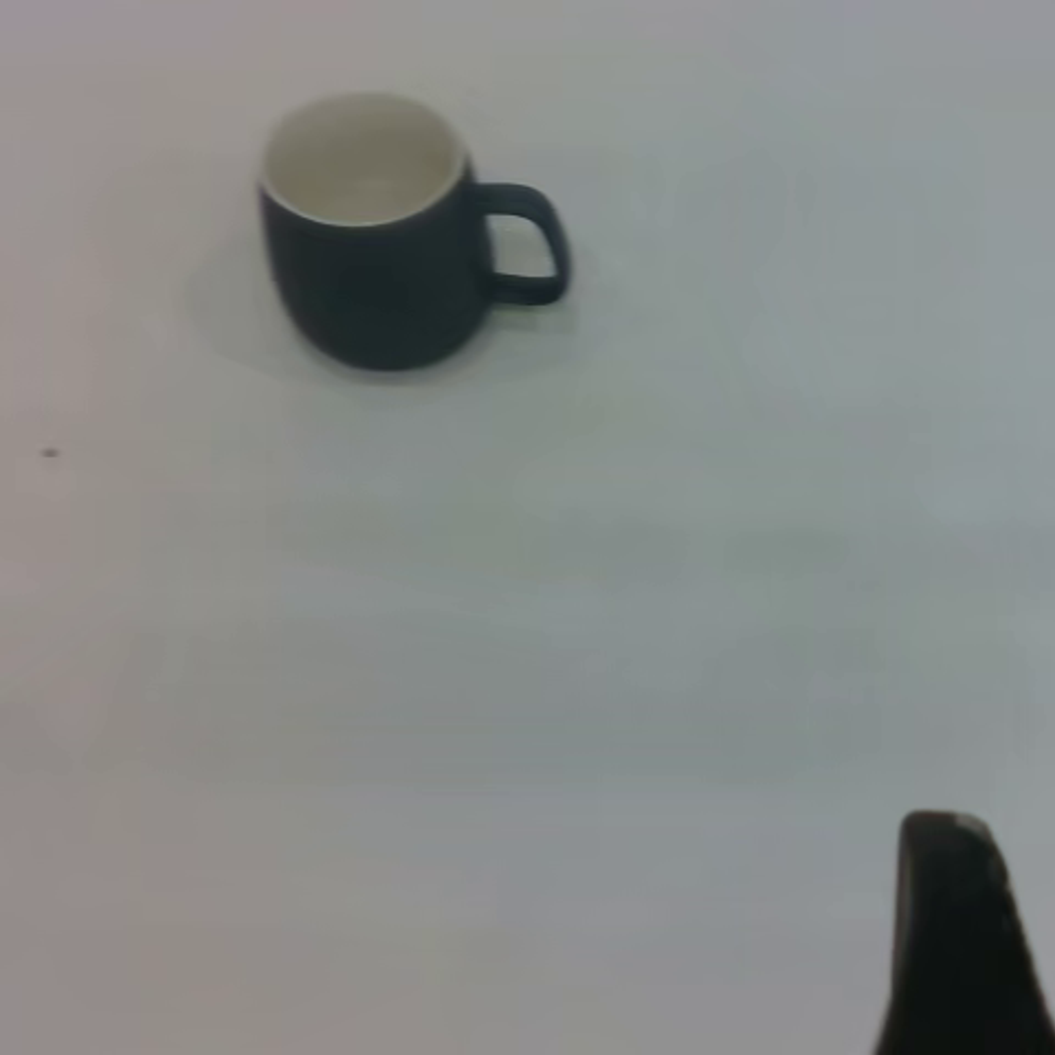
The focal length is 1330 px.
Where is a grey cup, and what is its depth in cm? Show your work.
Position in the image: (387, 229)
Edges: (339, 98), (463, 346)
Size in pixels = √((463 - 339)² + (346 - 98)²) = 277 px
Actual size ≈ 11.5 cm
Depth = focal length · actual size / size in pixels = 1330 · 11.5 / 277 = 55.2 cm
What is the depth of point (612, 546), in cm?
54.4
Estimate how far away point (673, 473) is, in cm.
56.3
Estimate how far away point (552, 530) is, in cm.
54.6
